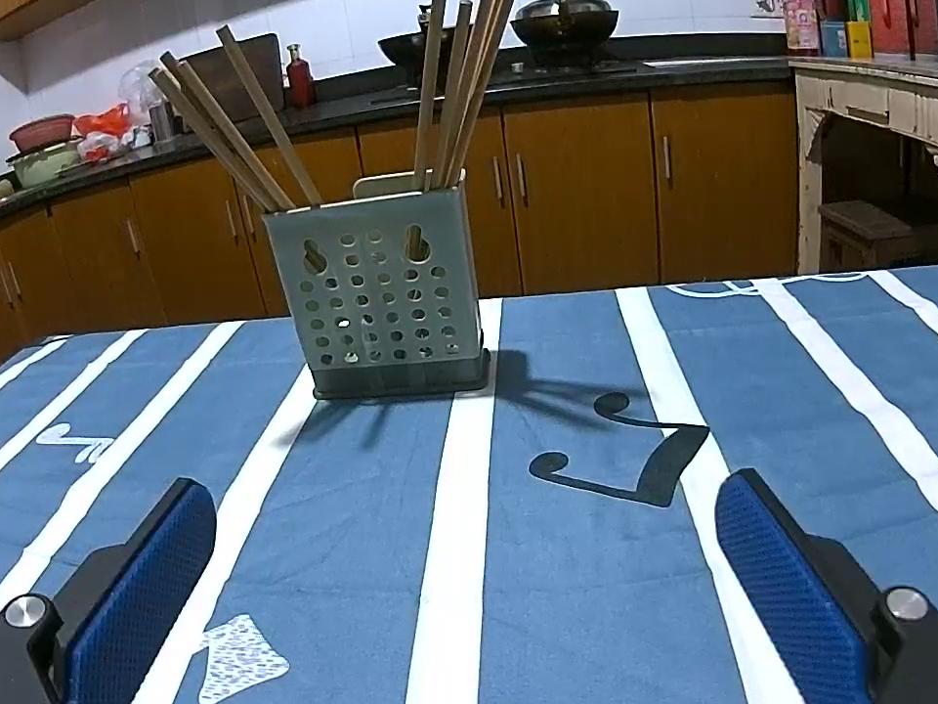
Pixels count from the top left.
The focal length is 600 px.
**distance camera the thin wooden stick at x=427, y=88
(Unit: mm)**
About 316 millimetres from the camera.

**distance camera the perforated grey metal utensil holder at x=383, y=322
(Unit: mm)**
About 404 millimetres from the camera.

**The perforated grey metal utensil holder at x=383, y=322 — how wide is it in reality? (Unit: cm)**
Around 13.0 centimetres, I'd say.

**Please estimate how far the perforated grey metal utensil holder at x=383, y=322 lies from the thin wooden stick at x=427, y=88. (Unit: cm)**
Somewhere around 16.1 centimetres.

